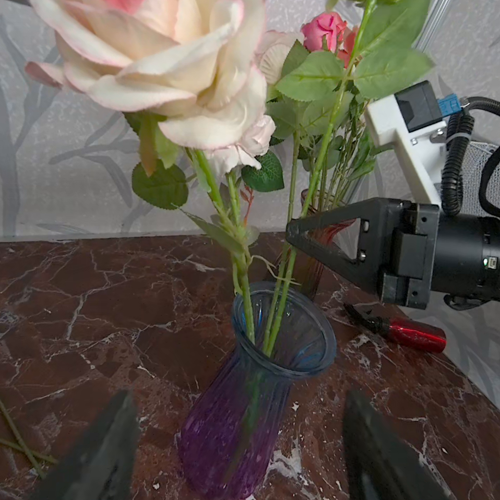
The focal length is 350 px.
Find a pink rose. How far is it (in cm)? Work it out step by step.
Pixel: (325, 27)
Edges: (301, 31), (344, 31)
Size in the image = 344 - 301 = 43 px
True size ≈ 6.2 cm
Distance = focal length × true size / size in the image = 350 × 6.2 / 43 = 50.5 cm
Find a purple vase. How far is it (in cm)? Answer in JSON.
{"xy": [227, 436], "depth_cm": 34.8}
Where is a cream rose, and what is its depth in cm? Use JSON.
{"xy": [154, 19], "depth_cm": 10.7}
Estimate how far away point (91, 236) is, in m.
0.702
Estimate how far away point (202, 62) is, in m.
0.105
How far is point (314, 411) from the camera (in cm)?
52.2
